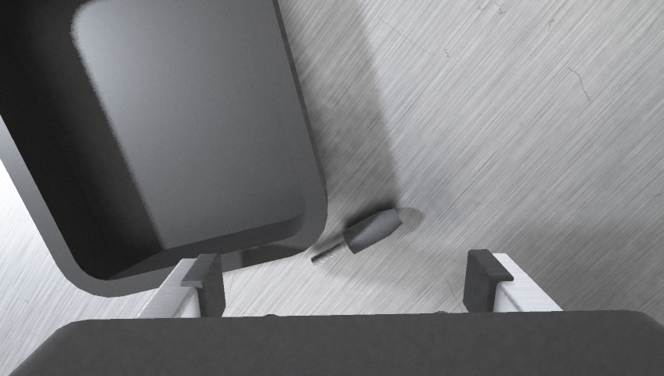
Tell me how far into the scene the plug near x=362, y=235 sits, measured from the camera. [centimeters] I'd say 14.9 centimeters.
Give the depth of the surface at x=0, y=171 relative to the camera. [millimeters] Close to 149 millimeters.
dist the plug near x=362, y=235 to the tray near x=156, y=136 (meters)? Around 0.090 meters, point to point.
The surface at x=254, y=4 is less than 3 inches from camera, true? No
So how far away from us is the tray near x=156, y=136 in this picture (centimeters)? It's about 14.3 centimeters away.
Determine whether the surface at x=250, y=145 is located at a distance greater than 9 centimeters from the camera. Yes
